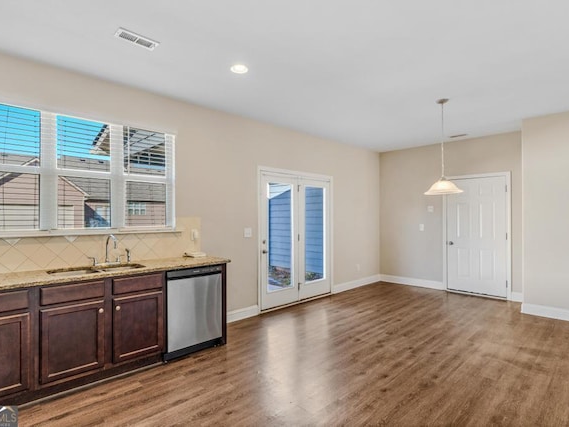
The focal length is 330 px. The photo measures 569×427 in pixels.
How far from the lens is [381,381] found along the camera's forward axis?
289 cm

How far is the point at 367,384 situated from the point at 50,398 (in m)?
2.57

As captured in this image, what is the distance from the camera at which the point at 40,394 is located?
250 cm

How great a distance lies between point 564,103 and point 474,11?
114 inches

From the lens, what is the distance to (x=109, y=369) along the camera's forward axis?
283cm

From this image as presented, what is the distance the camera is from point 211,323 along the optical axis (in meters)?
3.54

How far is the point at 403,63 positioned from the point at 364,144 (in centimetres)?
341

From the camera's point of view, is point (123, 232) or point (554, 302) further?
point (554, 302)

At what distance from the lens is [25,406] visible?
2.42 meters

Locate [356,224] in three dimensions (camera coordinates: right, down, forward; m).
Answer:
(1.44, 0.22, 6.68)

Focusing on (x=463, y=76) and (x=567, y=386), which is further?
(x=463, y=76)

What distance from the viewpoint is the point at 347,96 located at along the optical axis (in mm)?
3927

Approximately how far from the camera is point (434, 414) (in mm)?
2430

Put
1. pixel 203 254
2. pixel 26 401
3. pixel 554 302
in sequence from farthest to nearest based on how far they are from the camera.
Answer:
pixel 554 302
pixel 203 254
pixel 26 401

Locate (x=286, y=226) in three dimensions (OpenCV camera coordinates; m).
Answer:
(0.03, 0.21, 5.22)

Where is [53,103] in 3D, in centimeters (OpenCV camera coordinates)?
(-217, -103, 301)

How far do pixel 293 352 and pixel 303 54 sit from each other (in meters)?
2.92

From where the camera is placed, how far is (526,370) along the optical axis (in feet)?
10.2

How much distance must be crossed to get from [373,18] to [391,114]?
239 cm

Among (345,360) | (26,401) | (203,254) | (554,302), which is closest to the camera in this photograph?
(26,401)

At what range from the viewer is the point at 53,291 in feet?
8.35

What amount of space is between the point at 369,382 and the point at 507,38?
306cm
